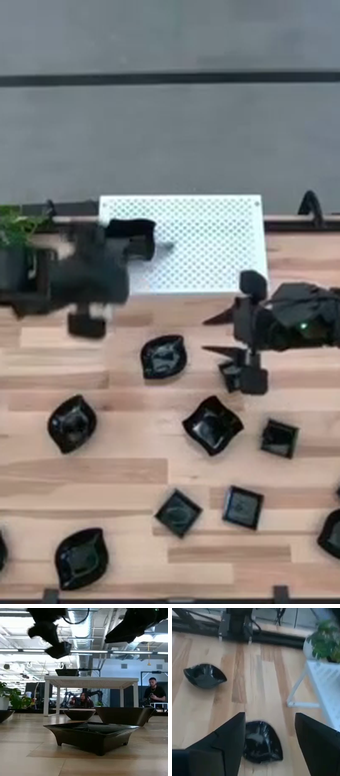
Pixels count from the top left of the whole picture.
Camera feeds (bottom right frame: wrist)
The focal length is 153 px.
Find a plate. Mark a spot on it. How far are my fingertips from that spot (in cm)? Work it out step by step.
Where the fingertips would meet: pixel (270, 718), depth: about 10.9 cm
Plate: pixel (260, 740), depth: about 30.2 cm
Ahead = object depth - fingertip depth = 30.2 - 10.9 = 19.3 cm
Right of the fingertips: about -0.1 cm
Down from the fingertips: about 7.7 cm
Distance = sqrt(ahead^2 + right^2 + down^2) = sqrt(19.3^2 + (-0.1)^2 + 7.7^2) = 20.8 cm
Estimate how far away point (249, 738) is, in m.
0.303
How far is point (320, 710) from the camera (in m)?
0.416
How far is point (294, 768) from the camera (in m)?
0.302
